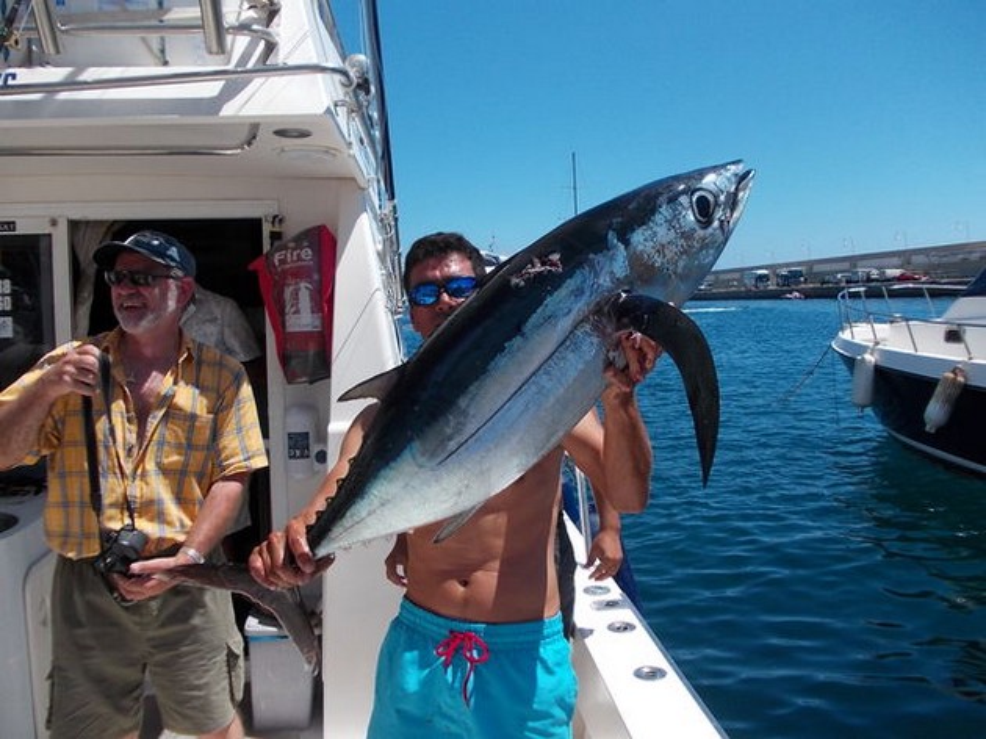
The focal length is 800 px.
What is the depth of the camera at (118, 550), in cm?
188.0
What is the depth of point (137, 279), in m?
1.97
